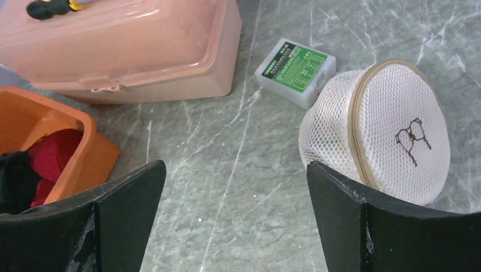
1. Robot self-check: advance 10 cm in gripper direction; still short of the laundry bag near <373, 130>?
no
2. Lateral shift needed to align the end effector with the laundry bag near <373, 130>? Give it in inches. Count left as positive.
-5.0
